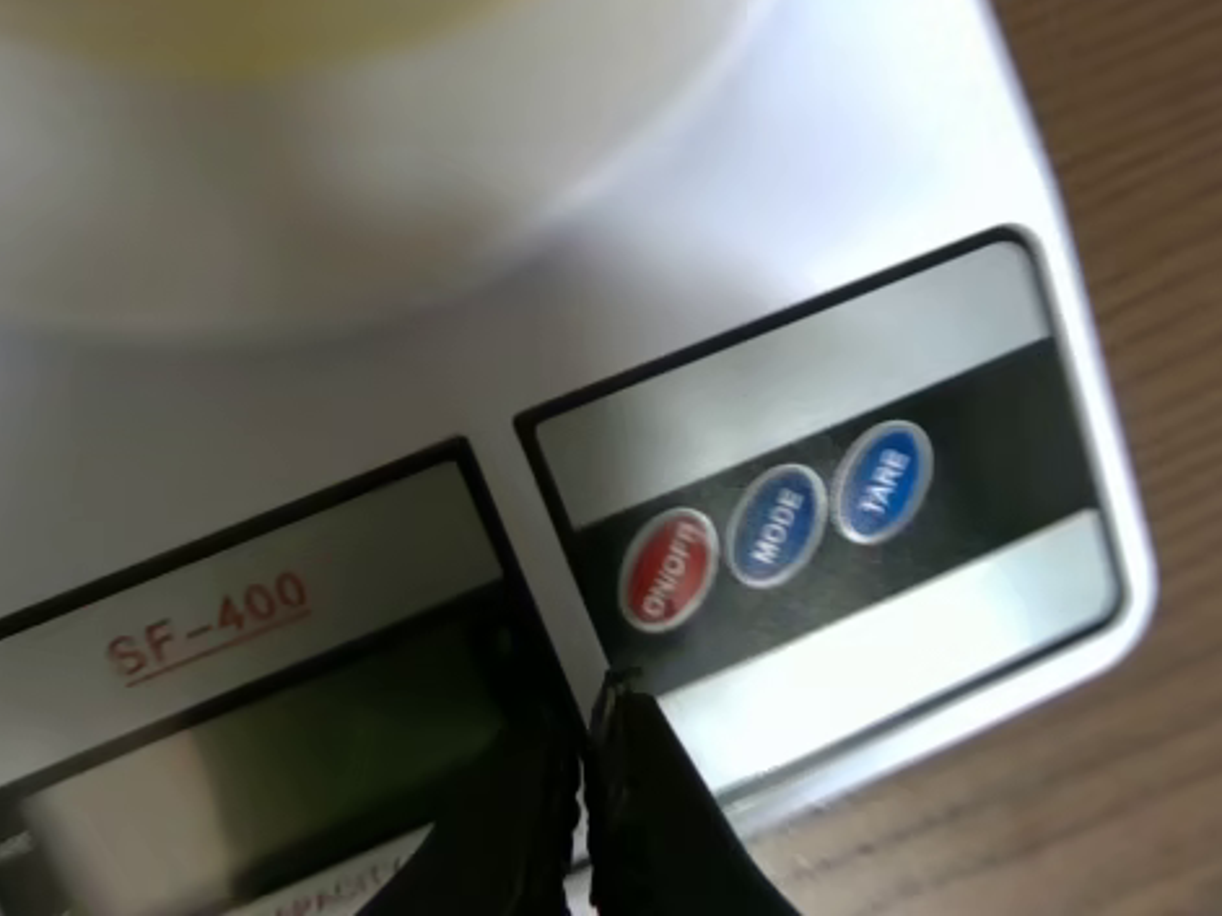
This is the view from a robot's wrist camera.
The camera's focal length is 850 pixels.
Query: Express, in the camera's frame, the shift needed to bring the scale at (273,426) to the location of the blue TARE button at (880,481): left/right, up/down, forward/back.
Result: right 7 centimetres, down 1 centimetre, forward 1 centimetre
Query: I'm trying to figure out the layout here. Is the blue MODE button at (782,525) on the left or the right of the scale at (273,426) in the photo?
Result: right
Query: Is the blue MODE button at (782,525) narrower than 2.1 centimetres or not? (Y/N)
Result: Y
